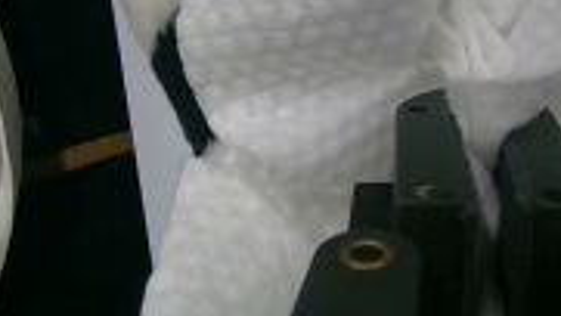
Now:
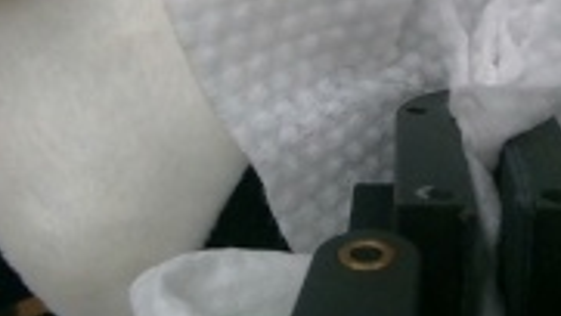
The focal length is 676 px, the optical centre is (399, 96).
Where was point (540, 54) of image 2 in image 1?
moved
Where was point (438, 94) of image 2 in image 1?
moved
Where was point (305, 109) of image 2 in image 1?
moved
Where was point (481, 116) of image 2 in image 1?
moved
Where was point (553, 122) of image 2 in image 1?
moved
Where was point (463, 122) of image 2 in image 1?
moved
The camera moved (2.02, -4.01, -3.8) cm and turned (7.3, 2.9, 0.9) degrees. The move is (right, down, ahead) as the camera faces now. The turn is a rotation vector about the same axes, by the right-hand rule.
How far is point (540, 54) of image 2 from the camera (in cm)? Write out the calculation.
Same point in image 1: it moved, so can't triangulate
Estimated depth ≈ 9.7 cm
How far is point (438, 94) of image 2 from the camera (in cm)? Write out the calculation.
Same point in image 1: it moved, so can't triangulate
Estimated depth ≈ 11.3 cm
